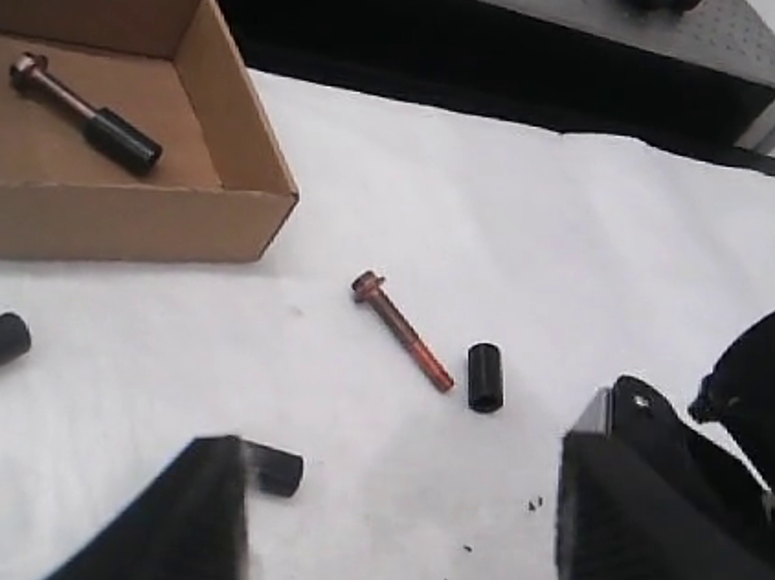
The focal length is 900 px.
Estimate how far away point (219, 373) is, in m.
0.40
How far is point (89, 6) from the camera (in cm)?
46.2
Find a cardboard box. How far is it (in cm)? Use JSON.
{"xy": [232, 200], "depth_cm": 40.0}
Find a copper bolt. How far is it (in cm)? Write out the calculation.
Position in the image: (366, 289)
Endpoints: (358, 277), (452, 379)
Apparent span = sqrt((452 - 358)**2 + (379 - 277)**2) = 139 px
True span ~ 7.1 cm
Distance = focal length * true span / apparent span = 900 * 7.1 / 139 = 46.0 cm
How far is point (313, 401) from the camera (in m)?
0.41
